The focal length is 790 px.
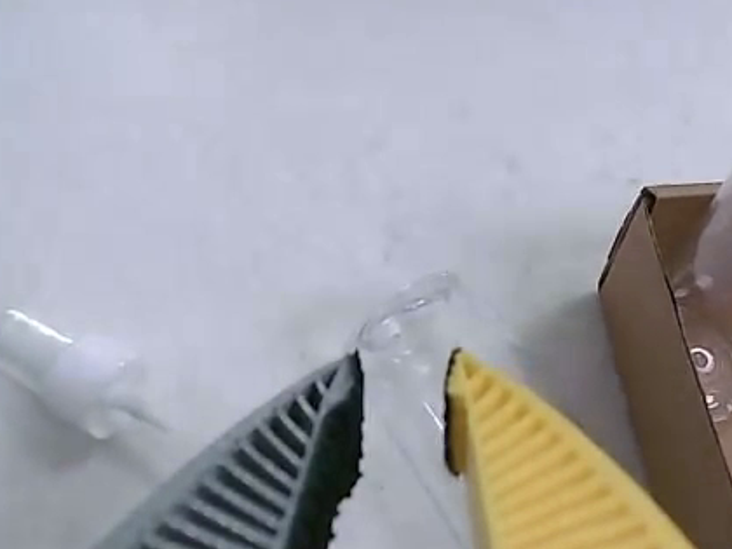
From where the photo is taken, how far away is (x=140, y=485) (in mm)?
213

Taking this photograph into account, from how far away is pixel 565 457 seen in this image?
108 mm

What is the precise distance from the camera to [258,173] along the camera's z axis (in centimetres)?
26.9

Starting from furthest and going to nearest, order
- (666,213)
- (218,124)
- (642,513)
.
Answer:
1. (218,124)
2. (666,213)
3. (642,513)

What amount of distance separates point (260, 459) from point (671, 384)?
0.125 m

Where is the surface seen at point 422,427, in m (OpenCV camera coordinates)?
(0.016, 0.043, 0.221)

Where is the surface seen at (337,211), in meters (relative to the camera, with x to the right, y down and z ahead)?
(-0.010, -0.021, 0.261)

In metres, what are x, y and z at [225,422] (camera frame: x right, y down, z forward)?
(-0.038, 0.041, 0.222)

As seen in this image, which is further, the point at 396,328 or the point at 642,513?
the point at 396,328

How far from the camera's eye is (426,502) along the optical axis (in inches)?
8.29

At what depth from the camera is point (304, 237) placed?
25.5 centimetres

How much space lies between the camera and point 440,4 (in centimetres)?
31.7

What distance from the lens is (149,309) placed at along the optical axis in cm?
24.0

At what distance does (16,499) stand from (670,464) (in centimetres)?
16.6

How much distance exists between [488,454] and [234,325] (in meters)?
0.138

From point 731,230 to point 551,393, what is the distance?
0.247 ft

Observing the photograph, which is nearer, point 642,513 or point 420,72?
point 642,513

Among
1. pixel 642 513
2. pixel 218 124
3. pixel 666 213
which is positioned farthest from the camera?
pixel 218 124

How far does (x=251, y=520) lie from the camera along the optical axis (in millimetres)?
94

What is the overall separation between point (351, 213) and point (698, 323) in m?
0.115

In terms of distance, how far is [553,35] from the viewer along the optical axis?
309mm

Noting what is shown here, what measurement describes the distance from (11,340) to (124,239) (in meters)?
0.044
